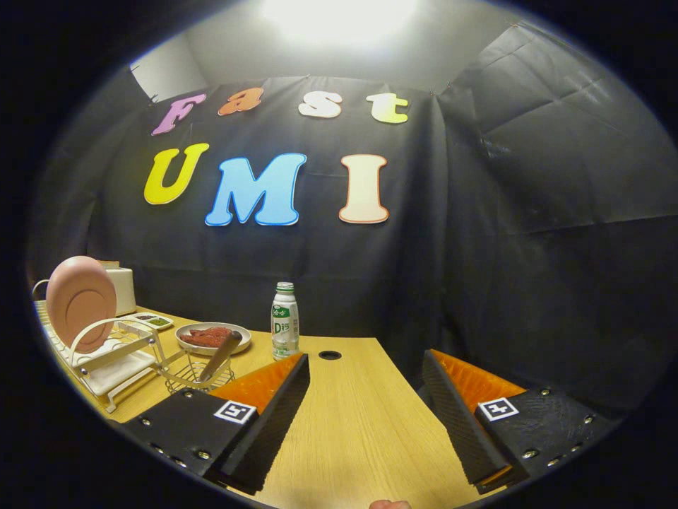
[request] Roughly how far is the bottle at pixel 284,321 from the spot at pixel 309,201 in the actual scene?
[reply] Roughly 480 millimetres
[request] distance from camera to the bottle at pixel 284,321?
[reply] Roughly 466 millimetres
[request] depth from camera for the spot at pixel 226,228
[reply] Roughly 744 millimetres
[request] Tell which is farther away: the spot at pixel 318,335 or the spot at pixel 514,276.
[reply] The spot at pixel 318,335
